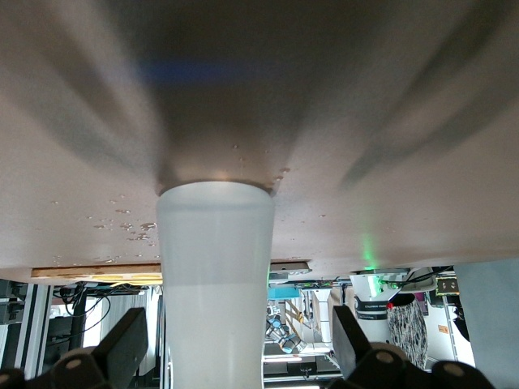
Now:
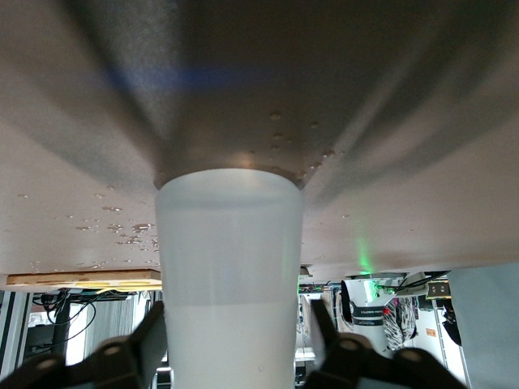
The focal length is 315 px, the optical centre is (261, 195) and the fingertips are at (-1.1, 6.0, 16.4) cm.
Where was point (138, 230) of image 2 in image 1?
[146, 228]
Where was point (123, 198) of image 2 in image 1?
[132, 202]
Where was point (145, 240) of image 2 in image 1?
[152, 236]
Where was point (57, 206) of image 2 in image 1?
[80, 209]
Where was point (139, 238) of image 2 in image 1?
[147, 235]
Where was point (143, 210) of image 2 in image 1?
[149, 212]
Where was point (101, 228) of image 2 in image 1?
[115, 227]
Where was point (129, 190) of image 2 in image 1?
[136, 196]
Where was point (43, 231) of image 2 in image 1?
[67, 229]
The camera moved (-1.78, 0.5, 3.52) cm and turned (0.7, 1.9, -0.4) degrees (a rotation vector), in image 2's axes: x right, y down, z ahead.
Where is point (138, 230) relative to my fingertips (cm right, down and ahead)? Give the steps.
Match in image 1: (146, 228)
Lens distortion: small
Corrected for the turn = (146, 228) rotated by (-0.7, -1.9, 0.4) degrees = (134, 231)
Parallax in x = 134 − 138 = -4 px, too small to triangulate
Estimated depth ≈ 23.6 cm
Right of the camera = (x − centre x) × depth ÷ focal length = (138 − 261) × 23.6 ÷ 315 = -9.2 cm
Down from the camera = (y − centre y) × depth ÷ focal length = (230 − 195) × 23.6 ÷ 315 = 2.6 cm
From the fingertips = (right, down, depth) − fingertips = (-9.2, 2.6, 23.6) − (-1.1, 6.0, 16.4) = (-8.1, -3.4, 7.2) cm
Would the fingertips close on that exact spot? no
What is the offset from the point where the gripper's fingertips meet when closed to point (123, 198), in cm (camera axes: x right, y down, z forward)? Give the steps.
Match in image 1: (132, 202)
Lens distortion: small
Corrected for the turn = (132, 202) rotated by (-0.7, -1.9, 0.4) degrees = (120, 205)
Parallax in y = 205 − 198 = 7 px, too small to triangulate
Estimated depth ≈ 15.8 cm
Right of the camera = (x − centre x) × depth ÷ focal length = (123 − 261) × 15.8 ÷ 315 = -6.9 cm
Down from the camera = (y − centre y) × depth ÷ focal length = (198 − 195) × 15.8 ÷ 315 = 0.2 cm
From the fingertips = (right, down, depth) − fingertips = (-6.9, 0.2, 15.8) − (-1.1, 6.0, 16.4) = (-5.8, -5.8, -0.6) cm
Would the fingertips close on that exact spot? no
